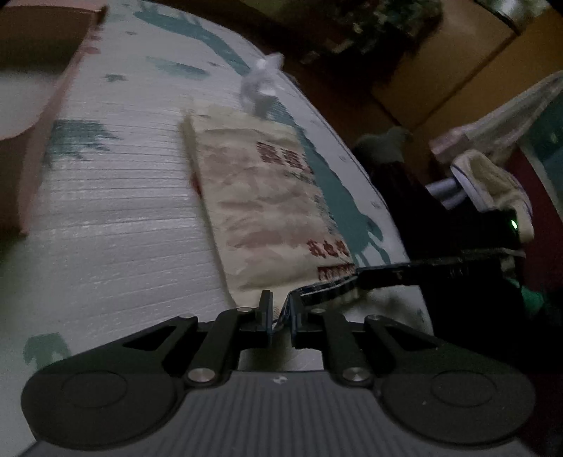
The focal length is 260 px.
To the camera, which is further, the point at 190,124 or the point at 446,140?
the point at 446,140

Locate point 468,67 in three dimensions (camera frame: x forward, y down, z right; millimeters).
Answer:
(765, -754, 858)

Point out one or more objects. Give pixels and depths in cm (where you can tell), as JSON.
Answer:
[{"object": "shopping bag", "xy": [260, 197], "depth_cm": 21.6}, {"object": "pink cardboard box", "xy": [39, 116]}]

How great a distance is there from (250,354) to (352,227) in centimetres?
22.8

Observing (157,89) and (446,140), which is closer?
(157,89)

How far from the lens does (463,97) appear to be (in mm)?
822

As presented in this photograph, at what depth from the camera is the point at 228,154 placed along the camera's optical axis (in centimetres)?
21.7

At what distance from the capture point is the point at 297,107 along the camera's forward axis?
0.496 metres

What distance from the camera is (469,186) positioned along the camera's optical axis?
0.605 m

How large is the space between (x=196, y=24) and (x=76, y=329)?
0.748m

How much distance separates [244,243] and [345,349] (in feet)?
0.403

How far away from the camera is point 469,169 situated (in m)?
0.627

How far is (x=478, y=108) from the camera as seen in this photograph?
2.573ft

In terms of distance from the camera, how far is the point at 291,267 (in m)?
0.202

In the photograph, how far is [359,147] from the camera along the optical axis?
574 mm

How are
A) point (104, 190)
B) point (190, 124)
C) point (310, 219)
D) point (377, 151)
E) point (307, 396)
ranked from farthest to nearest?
point (377, 151), point (310, 219), point (190, 124), point (104, 190), point (307, 396)

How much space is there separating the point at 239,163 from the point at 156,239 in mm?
102

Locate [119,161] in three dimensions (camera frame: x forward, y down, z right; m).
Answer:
(0.163, -0.054, -0.117)
